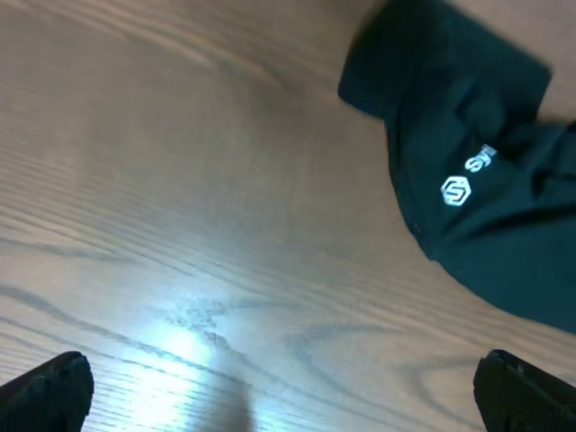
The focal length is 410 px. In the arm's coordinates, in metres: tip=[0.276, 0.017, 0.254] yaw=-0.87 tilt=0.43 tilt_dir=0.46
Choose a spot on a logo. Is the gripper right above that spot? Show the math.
Logo: at (455, 190)
Where the gripper would land: (251, 255)
Offset right in the image ≈ 0.170 m
Offset up in the image ≈ 0.059 m
Image right, in the arm's axes = (cos(yaw), sin(yaw)) = (cos(-0.87), sin(-0.87)) = (0.645, -0.764)
Image up, in the arm's axes = (-sin(yaw), cos(yaw)) = (0.764, 0.645)
Move = offset right × image right + offset up × image up = 0.170 × (0.645, -0.764) + 0.059 × (0.764, 0.645) = (0.155, -0.092) m
Goal = tip + move = (0.276, 0.017) + (0.155, -0.092) = (0.431, -0.075) m
Distance to move = √(0.155² + (-0.092)²) = 0.180 m
Lined up (within 0.02 m)? 0.180 ≥ 0.02, so no
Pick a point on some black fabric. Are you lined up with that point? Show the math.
Black fabric: at (558, 240)
Where the gripper would land: (251, 255)
Offset right in the image ≈ 0.287 m
Offset up in the image ≈ 0.016 m
Image right, in the arm's axes = (cos(yaw), sin(yaw)) = (cos(-0.87), sin(-0.87)) = (0.645, -0.764)
Image up, in the arm's axes = (-sin(yaw), cos(yaw)) = (0.764, 0.645)
Move = offset right × image right + offset up × image up = 0.287 × (0.645, -0.764) + 0.016 × (0.764, 0.645) = (0.197, -0.209) m
Goal = tip + move = (0.276, 0.017) + (0.197, -0.209) = (0.473, -0.192) m
Distance to move = √(0.197² + (-0.209)²) = 0.287 m
Lined up (within 0.02 m)? 0.287 ≥ 0.02, so no
